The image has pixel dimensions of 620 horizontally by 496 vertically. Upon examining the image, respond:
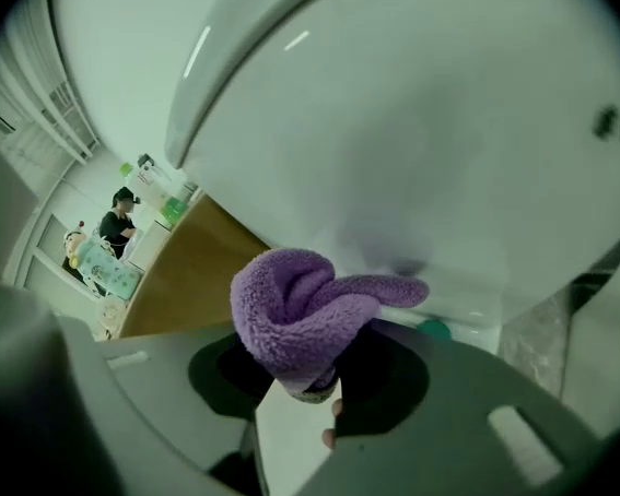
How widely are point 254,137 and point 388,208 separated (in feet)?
0.22

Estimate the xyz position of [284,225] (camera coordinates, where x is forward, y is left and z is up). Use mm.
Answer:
(143, 22, 20)

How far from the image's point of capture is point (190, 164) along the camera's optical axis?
11.8 cm

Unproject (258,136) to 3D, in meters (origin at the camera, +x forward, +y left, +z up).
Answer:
(0.060, 0.022, 0.048)

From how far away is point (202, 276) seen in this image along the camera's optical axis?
8.96 inches

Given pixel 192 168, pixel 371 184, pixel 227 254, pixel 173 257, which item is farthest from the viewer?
pixel 227 254

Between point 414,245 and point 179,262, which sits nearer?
point 414,245

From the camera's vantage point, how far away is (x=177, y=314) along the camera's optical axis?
20.3 cm

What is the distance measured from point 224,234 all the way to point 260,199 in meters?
0.16

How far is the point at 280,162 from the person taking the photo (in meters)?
0.07

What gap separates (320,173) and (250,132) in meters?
0.04

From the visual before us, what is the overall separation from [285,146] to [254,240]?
244 mm

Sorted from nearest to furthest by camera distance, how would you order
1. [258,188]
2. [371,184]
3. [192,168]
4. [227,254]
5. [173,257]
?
[371,184] < [258,188] < [192,168] < [173,257] < [227,254]

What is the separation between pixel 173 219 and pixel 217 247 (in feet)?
0.67

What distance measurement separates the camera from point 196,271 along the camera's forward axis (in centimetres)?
21.9

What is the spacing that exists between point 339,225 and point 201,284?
23.6 centimetres

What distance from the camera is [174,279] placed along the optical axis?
19.5 cm

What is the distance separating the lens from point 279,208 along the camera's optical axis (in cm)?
11.5

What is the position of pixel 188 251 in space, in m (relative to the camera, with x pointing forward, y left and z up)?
(0.206, 0.173, -0.009)

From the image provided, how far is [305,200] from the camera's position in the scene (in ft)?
0.30

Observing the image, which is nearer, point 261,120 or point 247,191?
point 261,120

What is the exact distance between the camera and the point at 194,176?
0.14 metres

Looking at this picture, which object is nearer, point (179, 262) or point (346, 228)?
point (346, 228)
